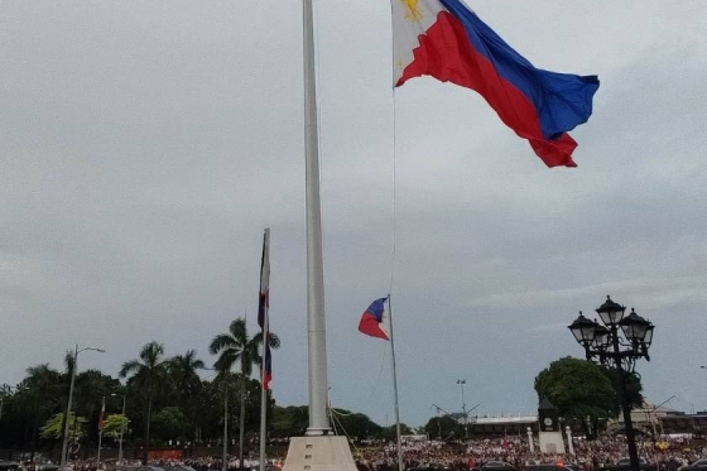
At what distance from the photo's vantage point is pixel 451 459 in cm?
5883

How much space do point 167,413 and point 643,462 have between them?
4754 centimetres

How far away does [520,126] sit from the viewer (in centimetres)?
1176

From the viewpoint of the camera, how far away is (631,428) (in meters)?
10.3

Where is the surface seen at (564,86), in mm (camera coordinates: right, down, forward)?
(3380, -2436, 11769)

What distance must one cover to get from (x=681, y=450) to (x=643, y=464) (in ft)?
74.4

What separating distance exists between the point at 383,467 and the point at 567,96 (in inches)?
1689

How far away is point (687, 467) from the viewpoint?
50.7m

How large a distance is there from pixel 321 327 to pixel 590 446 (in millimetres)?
52219

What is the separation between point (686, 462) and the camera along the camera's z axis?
183 ft

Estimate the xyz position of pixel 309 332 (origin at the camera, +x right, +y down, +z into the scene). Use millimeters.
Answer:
(-1568, 3241, 25956)

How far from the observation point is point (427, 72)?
40.6 feet

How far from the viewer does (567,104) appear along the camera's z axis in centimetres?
1171

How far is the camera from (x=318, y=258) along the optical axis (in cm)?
2635

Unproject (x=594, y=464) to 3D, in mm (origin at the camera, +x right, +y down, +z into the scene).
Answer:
(15925, 14911, 52353)

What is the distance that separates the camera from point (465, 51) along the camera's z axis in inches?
483
